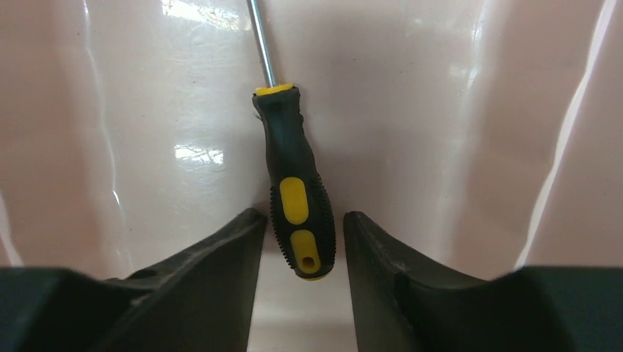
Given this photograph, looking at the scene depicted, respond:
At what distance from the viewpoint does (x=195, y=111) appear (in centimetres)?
12.7

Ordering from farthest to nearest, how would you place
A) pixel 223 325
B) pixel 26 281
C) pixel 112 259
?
pixel 112 259
pixel 223 325
pixel 26 281

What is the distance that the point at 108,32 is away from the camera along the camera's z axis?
114 millimetres

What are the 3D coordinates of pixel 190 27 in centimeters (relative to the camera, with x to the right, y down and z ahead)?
(-4.3, -5.4, 11.6)

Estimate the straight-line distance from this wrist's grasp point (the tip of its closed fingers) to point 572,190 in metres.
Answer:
0.129

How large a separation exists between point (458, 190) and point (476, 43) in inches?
2.39

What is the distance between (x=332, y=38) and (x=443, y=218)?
93 mm

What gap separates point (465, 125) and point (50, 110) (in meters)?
0.157

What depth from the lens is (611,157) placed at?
0.464ft

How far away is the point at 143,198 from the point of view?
0.139 metres

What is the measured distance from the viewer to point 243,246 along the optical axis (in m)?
0.109

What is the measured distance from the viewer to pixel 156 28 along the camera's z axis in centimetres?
11.5

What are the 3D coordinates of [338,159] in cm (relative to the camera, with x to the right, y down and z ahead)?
(1.3, -0.7, 13.8)

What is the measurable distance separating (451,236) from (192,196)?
120mm

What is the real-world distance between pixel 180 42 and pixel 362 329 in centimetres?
12.0

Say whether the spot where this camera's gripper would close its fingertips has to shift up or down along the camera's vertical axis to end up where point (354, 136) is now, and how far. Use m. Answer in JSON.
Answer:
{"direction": "up", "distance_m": 0.035}

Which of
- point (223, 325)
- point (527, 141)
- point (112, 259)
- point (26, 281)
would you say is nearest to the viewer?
point (26, 281)

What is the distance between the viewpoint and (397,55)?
123 millimetres

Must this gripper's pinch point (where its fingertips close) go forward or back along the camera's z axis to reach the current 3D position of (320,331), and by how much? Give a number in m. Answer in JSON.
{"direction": "forward", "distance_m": 0.028}

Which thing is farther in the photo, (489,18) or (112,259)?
(112,259)

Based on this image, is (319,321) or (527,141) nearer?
(527,141)

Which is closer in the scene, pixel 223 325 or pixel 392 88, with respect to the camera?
pixel 223 325

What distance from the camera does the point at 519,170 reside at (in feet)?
0.396

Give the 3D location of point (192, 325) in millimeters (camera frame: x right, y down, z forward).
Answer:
(-23, 30, 63)

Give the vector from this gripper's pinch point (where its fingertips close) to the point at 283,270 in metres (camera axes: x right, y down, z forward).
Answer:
(-0.010, 0.029, 0.011)

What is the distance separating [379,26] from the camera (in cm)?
11.9

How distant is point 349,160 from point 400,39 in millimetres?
52
